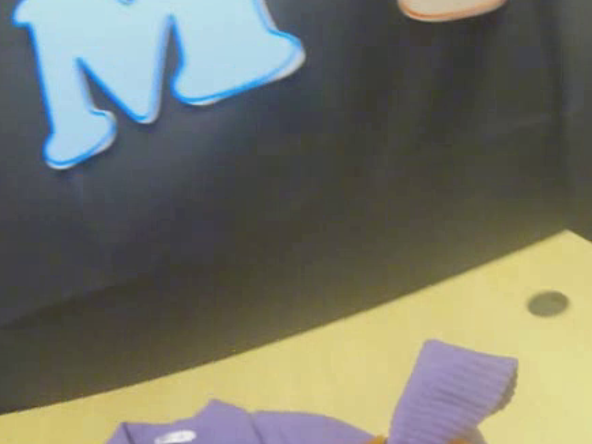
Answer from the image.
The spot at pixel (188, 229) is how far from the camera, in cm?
53.7 cm
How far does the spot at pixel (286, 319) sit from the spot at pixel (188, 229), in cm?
19.1 cm
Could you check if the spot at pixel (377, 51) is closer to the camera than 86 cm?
yes
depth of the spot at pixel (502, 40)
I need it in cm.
46.2 cm
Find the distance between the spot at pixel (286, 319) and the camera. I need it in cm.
58.7 cm
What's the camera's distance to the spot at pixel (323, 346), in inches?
21.4 in
